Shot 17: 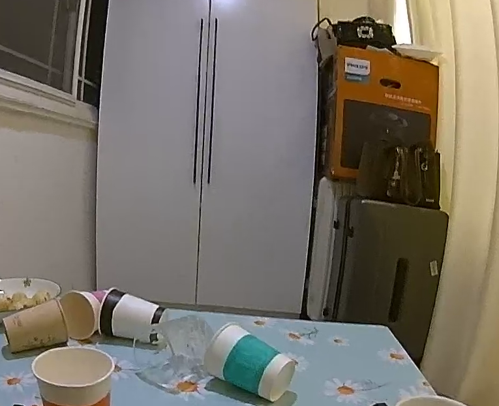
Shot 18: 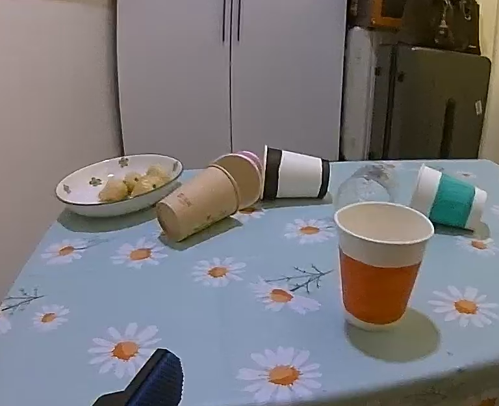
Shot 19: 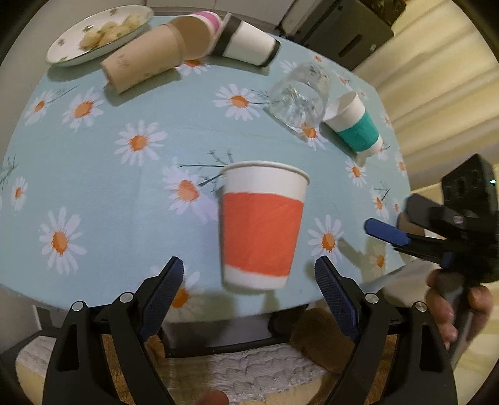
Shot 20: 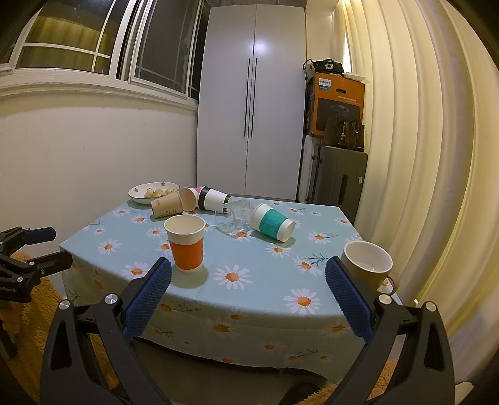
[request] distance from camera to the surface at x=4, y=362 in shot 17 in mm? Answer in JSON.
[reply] {"answer_mm": 433}
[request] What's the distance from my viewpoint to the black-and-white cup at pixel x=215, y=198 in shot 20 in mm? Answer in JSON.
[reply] {"answer_mm": 564}
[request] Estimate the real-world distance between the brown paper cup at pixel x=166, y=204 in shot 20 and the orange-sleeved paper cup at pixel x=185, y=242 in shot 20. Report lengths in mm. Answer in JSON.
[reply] {"answer_mm": 264}
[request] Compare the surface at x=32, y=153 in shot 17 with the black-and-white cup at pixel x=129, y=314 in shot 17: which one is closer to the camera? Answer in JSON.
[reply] {"answer": "black-and-white cup at pixel x=129, y=314 in shot 17"}
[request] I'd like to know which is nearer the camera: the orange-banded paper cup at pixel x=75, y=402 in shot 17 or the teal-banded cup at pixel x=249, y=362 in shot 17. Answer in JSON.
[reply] {"answer": "orange-banded paper cup"}
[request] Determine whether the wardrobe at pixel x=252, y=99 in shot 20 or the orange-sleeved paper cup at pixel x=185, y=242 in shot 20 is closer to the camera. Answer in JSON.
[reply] {"answer": "orange-sleeved paper cup"}
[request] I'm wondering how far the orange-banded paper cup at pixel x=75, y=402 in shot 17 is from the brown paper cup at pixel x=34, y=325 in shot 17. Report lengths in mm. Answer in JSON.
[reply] {"answer_mm": 262}
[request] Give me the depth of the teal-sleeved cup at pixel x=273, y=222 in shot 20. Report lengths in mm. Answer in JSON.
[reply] {"answer_mm": 436}
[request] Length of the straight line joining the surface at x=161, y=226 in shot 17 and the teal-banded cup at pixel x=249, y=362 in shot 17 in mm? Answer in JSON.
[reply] {"answer_mm": 1460}
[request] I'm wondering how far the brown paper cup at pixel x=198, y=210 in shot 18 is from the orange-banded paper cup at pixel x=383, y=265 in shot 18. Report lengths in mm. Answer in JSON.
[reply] {"answer_mm": 245}
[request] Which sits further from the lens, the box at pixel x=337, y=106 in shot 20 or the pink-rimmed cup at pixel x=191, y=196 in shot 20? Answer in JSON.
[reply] {"answer": "box"}
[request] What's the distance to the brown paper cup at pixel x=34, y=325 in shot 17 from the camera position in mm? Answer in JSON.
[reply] {"answer_mm": 474}
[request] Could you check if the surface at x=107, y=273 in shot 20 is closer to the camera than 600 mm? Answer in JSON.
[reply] {"answer": true}
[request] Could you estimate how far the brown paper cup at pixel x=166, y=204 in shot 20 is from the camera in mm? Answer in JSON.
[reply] {"answer_mm": 514}
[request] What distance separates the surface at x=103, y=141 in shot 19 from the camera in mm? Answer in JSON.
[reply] {"answer_mm": 150}
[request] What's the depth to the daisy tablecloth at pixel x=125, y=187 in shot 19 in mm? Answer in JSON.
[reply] {"answer_mm": 154}
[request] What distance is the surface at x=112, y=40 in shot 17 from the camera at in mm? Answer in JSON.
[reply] {"answer_mm": 1779}
